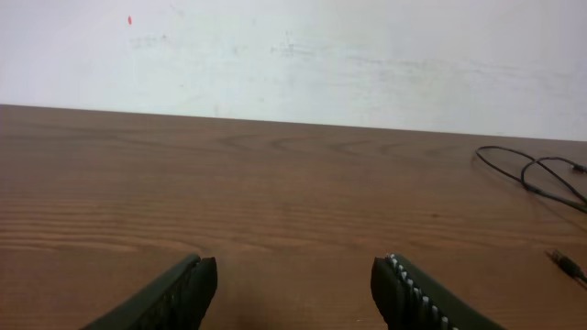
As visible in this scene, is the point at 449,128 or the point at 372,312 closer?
the point at 372,312

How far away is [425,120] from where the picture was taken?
2.147 ft

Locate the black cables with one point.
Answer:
(531,170)

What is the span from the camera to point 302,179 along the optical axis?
0.451 metres

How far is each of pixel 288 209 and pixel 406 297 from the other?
311 millimetres

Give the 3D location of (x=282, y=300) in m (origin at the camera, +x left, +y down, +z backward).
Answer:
(0.012, 0.124, -0.273)

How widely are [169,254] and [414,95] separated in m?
0.548

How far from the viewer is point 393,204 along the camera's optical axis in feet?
1.380

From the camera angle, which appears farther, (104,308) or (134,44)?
(134,44)

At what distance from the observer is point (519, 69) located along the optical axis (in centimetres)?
61.9

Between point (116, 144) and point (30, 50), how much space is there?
236 mm

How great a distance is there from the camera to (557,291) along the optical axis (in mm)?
320

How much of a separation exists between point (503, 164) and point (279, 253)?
502 mm

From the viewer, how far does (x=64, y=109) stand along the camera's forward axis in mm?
559

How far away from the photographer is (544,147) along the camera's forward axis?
678 millimetres

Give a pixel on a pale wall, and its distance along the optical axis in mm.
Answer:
[293, 46], 548 mm

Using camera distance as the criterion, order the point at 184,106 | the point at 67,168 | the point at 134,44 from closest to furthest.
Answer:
1. the point at 67,168
2. the point at 134,44
3. the point at 184,106

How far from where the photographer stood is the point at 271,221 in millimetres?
363

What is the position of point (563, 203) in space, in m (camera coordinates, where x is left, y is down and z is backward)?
(-0.435, 0.061, -0.479)
